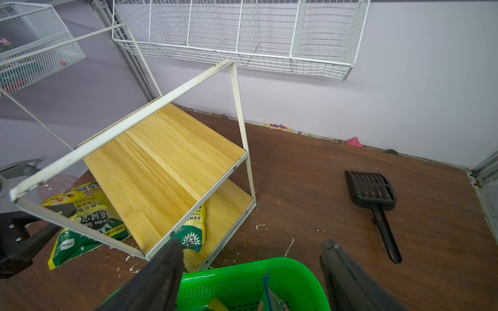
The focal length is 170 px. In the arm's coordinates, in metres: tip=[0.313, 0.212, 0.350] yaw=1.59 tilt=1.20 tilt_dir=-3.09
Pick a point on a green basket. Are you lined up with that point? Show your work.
Green basket: pixel (234, 283)
Where the gripper would land if lowered straight down: (262, 301)
Offset right in the picture ≈ -0.049 m
Offset up in the picture ≈ 0.019 m
Picture right, in the arm's axes = (cos(yaw), sin(yaw)) = (cos(1.59), sin(1.59)) = (-0.019, 1.000)
Picture up, in the arm's axes = (-sin(yaw), cos(yaw)) = (-1.000, -0.019)
Move = offset right · picture right + offset up · picture up = -0.049 · (-0.019, 1.000) + 0.019 · (-1.000, -0.019) = (-0.018, -0.049) m
New position = tip + move = (0.313, 0.212) + (-0.018, -0.049) = (0.295, 0.163) m
Distance to move = √((-0.018)² + (-0.049)²) = 0.052 m
Lined up (within 0.02 m)? 0.052 ≥ 0.02, so no
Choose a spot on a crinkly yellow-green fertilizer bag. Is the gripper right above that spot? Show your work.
Crinkly yellow-green fertilizer bag: pixel (96, 215)
Where the gripper would land if lowered straight down: (262, 301)
Offset right in the picture ≈ -0.270 m
Offset up in the picture ≈ 0.092 m
Picture right, in the arm's axes = (cos(yaw), sin(yaw)) = (cos(1.59), sin(1.59)) = (-0.019, 1.000)
Picture up, in the arm's axes = (-sin(yaw), cos(yaw)) = (-1.000, -0.019)
Move = offset right · picture right + offset up · picture up = -0.270 · (-0.019, 1.000) + 0.092 · (-1.000, -0.019) = (-0.087, -0.272) m
New position = tip + move = (0.313, 0.212) + (-0.087, -0.272) = (0.226, -0.060) m
Distance to move = √((-0.087)² + (-0.272)²) = 0.286 m
Lined up (within 0.02 m)? 0.286 ≥ 0.02, so no
